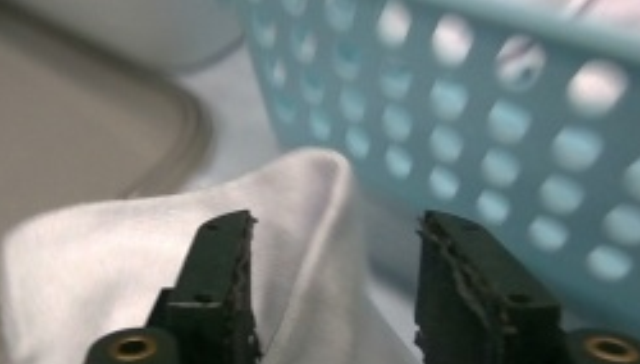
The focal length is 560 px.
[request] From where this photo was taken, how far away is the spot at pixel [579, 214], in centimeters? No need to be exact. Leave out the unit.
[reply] 13
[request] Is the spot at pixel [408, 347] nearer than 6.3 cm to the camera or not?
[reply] Nope
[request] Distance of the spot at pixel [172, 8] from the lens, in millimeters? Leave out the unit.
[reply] 217
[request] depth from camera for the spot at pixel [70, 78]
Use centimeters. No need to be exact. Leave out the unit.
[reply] 25
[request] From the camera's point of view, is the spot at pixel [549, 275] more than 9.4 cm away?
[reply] Yep
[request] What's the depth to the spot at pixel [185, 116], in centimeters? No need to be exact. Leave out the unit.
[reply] 22
